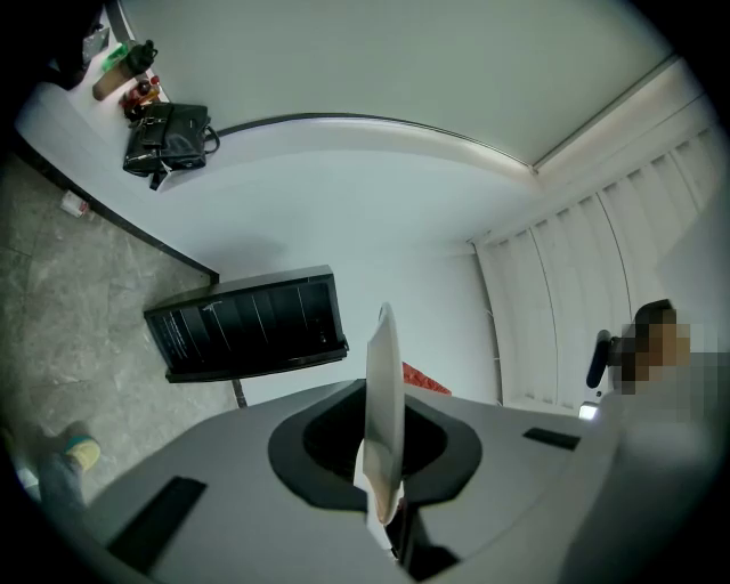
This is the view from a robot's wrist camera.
**Question:** Does the surface at (501,310) fall at a range of less than 3.2 feet from the camera? Format: JSON
**Answer:** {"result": false}

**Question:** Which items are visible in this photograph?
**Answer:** The photograph shows a black slatted container, a black bag, a bottle, a thin white object, a red item, a grey device, a tiled floor, white walls and part of a person.

**Question:** Please determine how far apart the surface at (465,148) and the surface at (306,260) are. Measure in feet. Format: JSON
**Answer:** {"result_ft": 4.5}

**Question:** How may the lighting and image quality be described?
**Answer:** Dim and somewhat soft, with fisheye distortion, dark corners and a pixelated area

**Question:** How far away from the viewer does the surface at (306,260) sit in feet? Format: JSON
**Answer:** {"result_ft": 4.7}

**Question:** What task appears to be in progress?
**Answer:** Possibly handling a thin white object

**Question:** What distance is there between the surface at (501,310) and the point at (245,321) in feet? Format: JSON
**Answer:** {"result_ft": 7.8}

